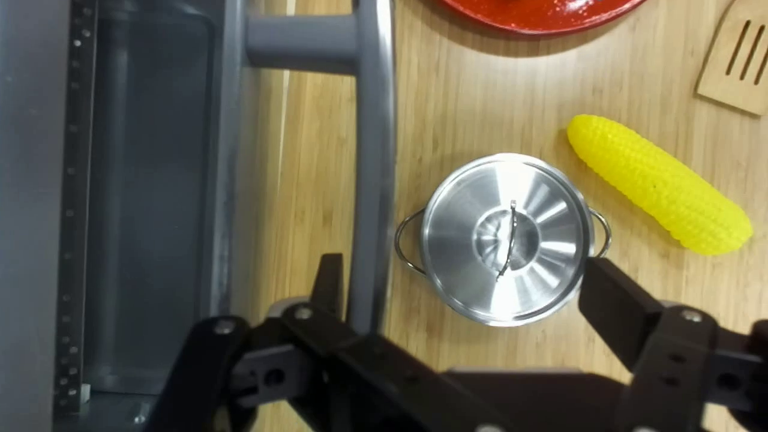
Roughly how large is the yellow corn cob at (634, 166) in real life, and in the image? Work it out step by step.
Physical size ≈ 15.2 cm
Opposite edges: (572, 119), (739, 247)
Size in the image = √((739 − 572)² + (247 − 119)²) = 210 px
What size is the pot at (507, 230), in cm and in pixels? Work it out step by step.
Physical size ≈ 12.2 cm
Opposite edges: (444, 301), (568, 180)
Size in the image = √((568 − 444)² + (301 − 180)²) = 173 px
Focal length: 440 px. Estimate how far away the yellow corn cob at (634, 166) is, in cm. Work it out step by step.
Distance = focal length × physical size ÷ size in the image = 440 × 15.2 ÷ 210 = 31.8 cm
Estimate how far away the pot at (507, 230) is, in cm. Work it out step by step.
Distance = focal length × physical size ÷ size in the image = 440 × 12.2 ÷ 173 = 31.0 cm
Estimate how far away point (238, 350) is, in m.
0.100
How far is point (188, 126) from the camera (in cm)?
30.4
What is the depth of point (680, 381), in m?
0.084
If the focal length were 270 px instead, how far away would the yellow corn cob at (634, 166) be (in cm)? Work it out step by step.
Distance = focal length × physical size ÷ size in the image = 270 × 15.2 ÷ 210 = 19.5 cm
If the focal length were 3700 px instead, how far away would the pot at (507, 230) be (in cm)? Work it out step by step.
Distance = focal length × physical size ÷ size in the image = 3700 × 12.2 ÷ 173 = 260.9 cm
